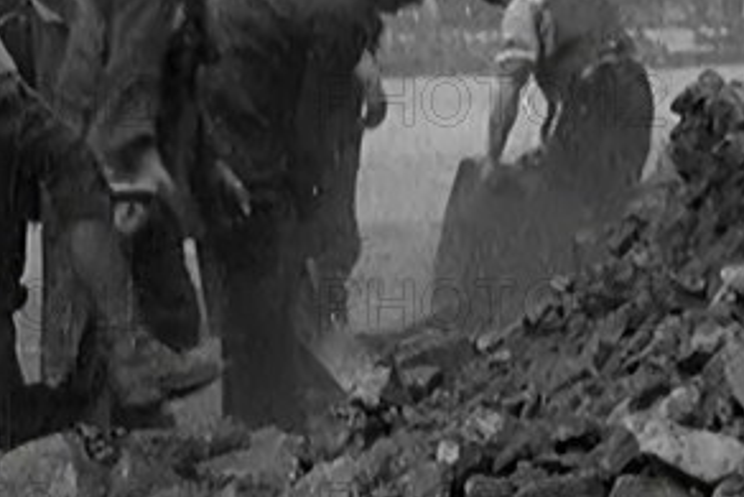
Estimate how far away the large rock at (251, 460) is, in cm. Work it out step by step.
Edge pixels: (199, 466), (298, 474)
True span ≈ 22.6 cm
Span in the image = √((298 − 199)² + (474 − 466)²) = 99 px
Focal length ≈ 3170 px
Distance = focal length × true span / span in the image = 3170 × 22.6 / 99 = 723.7 cm
